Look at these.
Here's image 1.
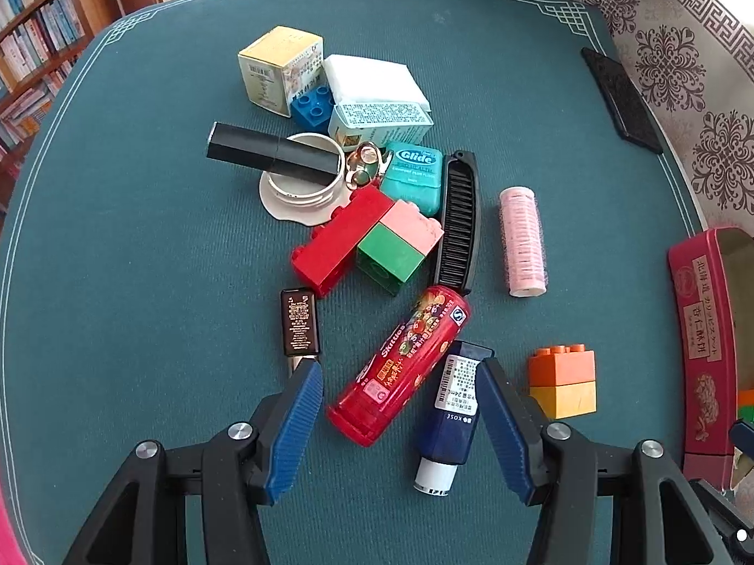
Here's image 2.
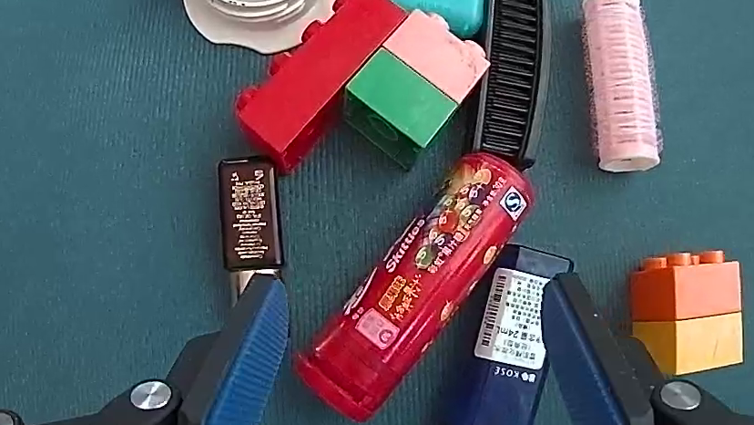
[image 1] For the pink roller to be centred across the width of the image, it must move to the left.
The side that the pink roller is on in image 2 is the right.
